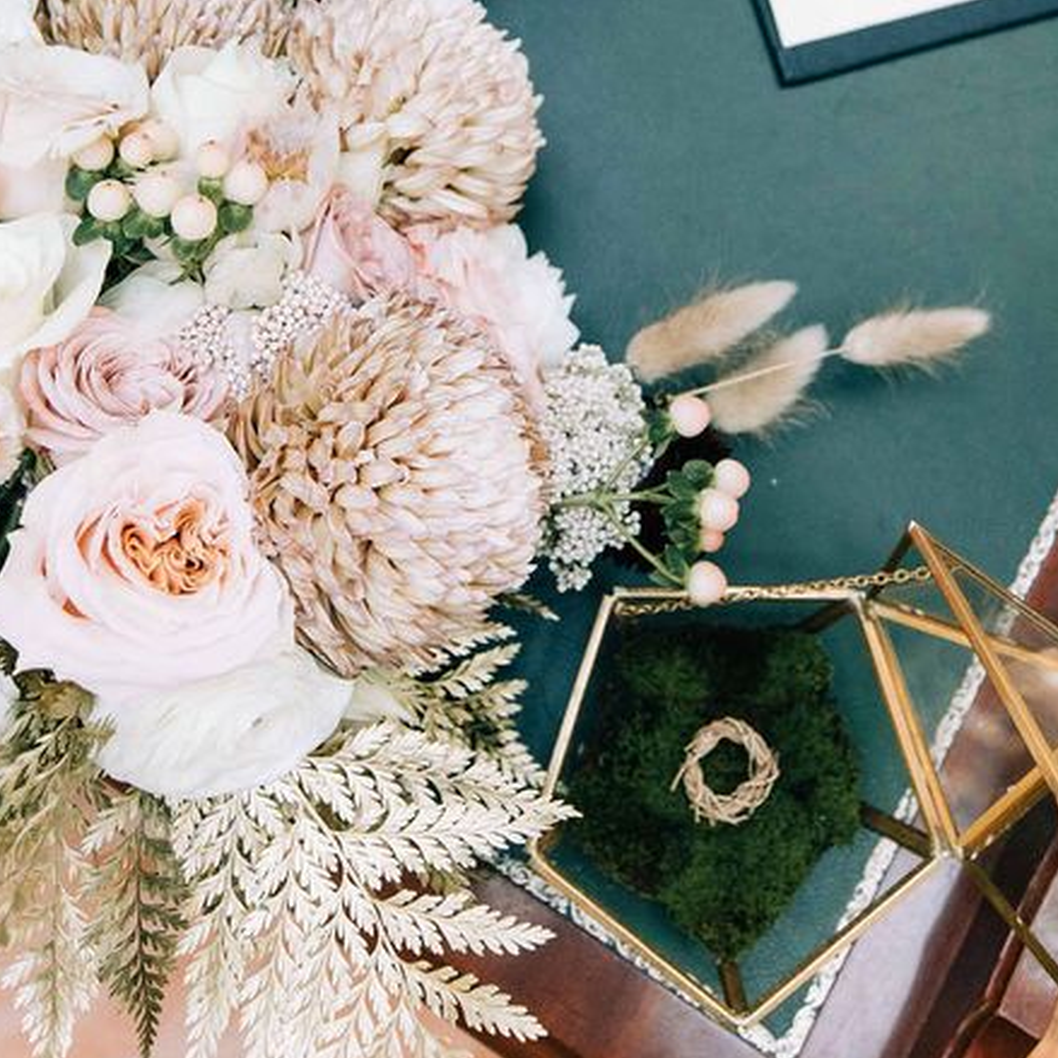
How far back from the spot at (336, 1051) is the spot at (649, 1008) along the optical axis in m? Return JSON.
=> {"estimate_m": 0.10}
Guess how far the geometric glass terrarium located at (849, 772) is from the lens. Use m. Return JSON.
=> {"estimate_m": 0.59}
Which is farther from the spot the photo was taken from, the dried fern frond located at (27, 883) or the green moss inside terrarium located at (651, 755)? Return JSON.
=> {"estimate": "green moss inside terrarium"}
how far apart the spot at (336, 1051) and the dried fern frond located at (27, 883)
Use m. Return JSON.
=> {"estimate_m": 0.10}
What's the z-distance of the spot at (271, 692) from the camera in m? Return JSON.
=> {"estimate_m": 0.47}
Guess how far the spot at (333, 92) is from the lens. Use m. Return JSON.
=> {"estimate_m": 0.52}
